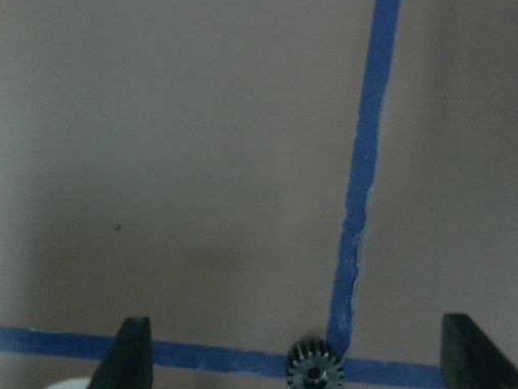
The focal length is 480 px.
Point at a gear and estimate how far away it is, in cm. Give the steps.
Location: (313, 367)
Endpoints: (286, 368), (342, 368)
Span in pixels = 342 - 286 = 56 px
Actual span ≈ 2.2 cm
Depth = focal length × actual span / span in pixels = 480 × 2.2 / 56 = 18.9 cm
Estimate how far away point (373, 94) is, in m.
0.186
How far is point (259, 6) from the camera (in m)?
0.184
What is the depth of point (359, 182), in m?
0.188
